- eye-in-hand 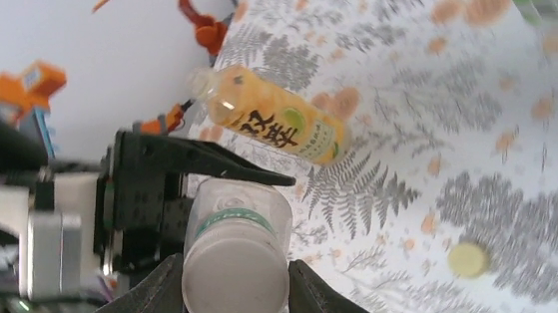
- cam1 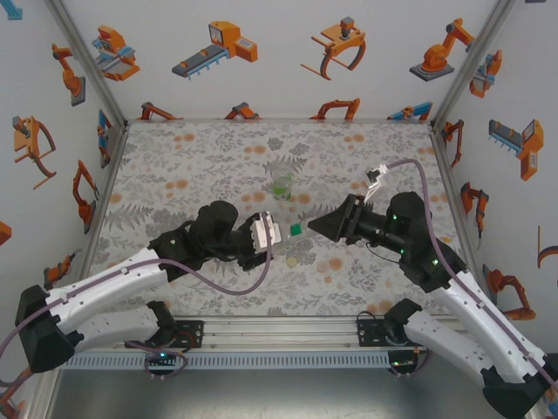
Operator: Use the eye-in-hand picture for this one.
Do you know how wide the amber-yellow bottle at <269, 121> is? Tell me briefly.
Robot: The physical width of the amber-yellow bottle at <269, 121> comes out to 5.8 cm.
